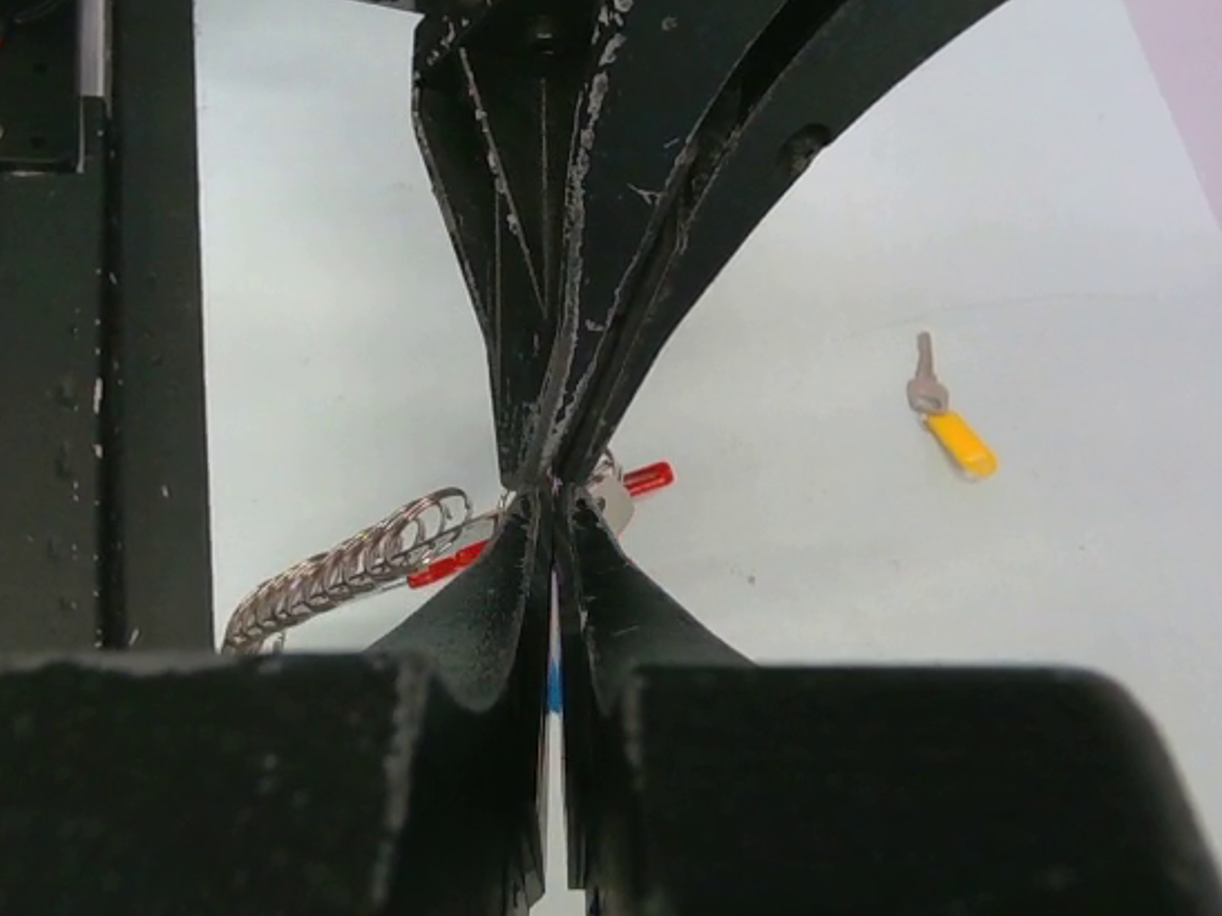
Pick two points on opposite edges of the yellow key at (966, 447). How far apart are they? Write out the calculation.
Physical span ≈ 4.2 cm
Edge pixels: (938, 414), (988, 474)
Span in the image = √((988 - 938)² + (474 - 414)²) = 78 px
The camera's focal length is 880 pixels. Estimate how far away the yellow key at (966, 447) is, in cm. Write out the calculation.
Distance from the camera = focal length · physical span / span in the image = 880 · 4.2 / 78 = 47.4 cm
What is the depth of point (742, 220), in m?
0.14
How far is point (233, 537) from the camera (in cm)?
36.9
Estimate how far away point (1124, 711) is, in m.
0.03
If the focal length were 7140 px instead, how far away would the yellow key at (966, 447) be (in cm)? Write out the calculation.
Distance from the camera = focal length · physical span / span in the image = 7140 · 4.2 / 78 = 384.5 cm
